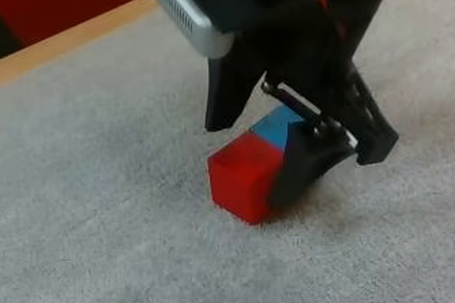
Question: Width of the red cube at 243,169 please.
Answer: About 1.7 inches

Question: How far from the camera would you say the red cube at 243,169 is?
Answer: About 21.3 inches

